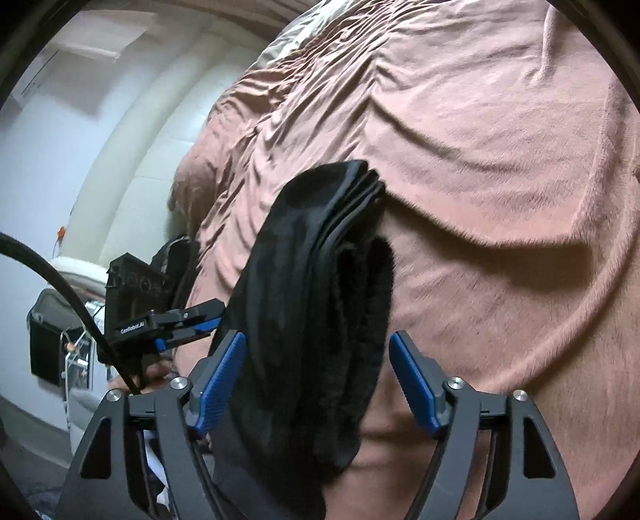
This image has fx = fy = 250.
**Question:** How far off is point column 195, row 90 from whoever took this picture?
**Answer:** Approx. 0.884 meters

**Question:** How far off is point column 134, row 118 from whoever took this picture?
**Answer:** Approx. 0.750 meters

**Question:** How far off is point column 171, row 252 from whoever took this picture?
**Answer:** Approx. 0.499 meters

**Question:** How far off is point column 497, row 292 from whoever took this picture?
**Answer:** Approx. 0.102 meters

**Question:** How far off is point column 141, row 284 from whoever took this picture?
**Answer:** Approx. 0.184 meters

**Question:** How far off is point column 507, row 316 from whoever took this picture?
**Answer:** Approx. 0.094 meters

